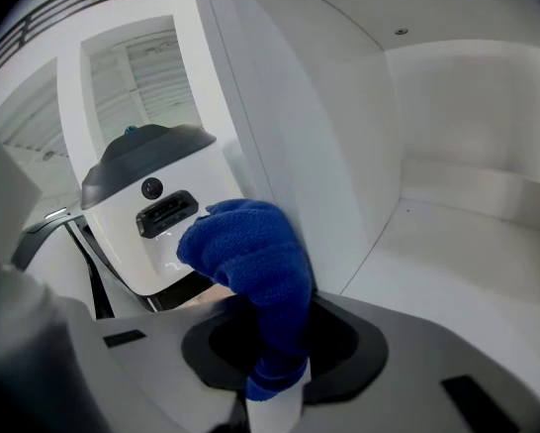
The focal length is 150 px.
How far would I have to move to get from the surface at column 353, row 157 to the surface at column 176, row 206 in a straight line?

approximately 16.3 in

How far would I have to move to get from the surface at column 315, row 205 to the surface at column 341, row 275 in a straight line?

approximately 2.9 in

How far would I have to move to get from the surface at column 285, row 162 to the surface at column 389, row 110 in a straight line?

approximately 7.1 in

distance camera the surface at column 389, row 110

approximately 4.9 in

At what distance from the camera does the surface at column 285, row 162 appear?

approximately 2.5 in

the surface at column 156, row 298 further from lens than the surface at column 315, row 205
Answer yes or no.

yes

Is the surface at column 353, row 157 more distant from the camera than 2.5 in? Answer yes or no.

yes

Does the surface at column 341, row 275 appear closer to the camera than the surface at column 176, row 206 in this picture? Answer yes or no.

yes

